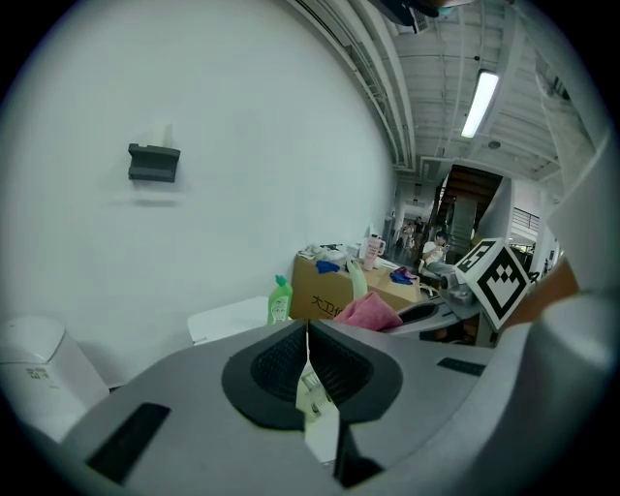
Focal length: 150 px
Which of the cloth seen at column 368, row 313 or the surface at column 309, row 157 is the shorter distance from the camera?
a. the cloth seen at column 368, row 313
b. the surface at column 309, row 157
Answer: a.
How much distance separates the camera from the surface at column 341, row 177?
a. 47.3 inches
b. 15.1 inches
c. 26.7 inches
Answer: a.
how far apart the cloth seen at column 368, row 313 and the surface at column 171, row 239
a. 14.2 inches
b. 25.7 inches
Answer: b.
